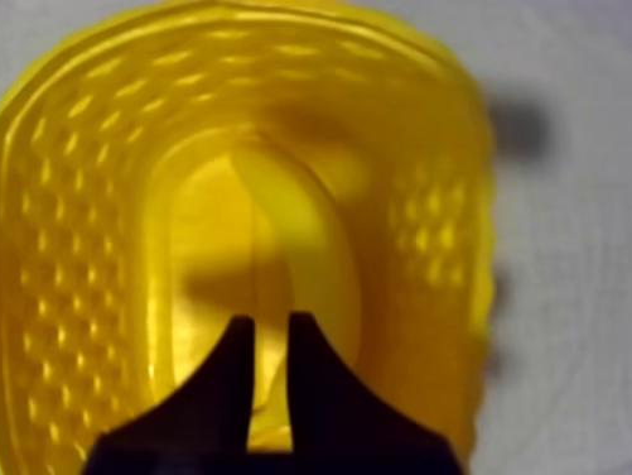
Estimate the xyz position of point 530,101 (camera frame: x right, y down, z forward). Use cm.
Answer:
(11.7, -7.3, 24.1)

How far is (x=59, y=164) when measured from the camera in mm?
183

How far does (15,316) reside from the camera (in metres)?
0.17

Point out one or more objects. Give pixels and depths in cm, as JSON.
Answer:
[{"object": "basket floor", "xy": [217, 234], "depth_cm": 24.1}]

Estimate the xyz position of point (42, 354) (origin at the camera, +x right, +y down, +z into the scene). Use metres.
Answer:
(-0.114, 0.049, 0.178)

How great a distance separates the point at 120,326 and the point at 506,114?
226 millimetres

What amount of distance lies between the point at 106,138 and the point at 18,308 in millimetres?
82

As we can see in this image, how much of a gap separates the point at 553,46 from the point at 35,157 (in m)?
0.27

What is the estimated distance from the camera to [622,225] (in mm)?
236

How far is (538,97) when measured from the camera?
0.790 feet

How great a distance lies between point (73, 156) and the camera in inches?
7.37

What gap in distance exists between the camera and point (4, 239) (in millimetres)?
161

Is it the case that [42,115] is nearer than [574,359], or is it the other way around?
[42,115]

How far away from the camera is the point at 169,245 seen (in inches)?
9.54

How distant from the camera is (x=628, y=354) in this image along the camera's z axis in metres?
0.23

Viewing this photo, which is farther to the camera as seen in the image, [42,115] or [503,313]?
[503,313]

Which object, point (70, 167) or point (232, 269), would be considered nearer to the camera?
point (70, 167)

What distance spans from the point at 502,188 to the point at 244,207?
13.3 centimetres
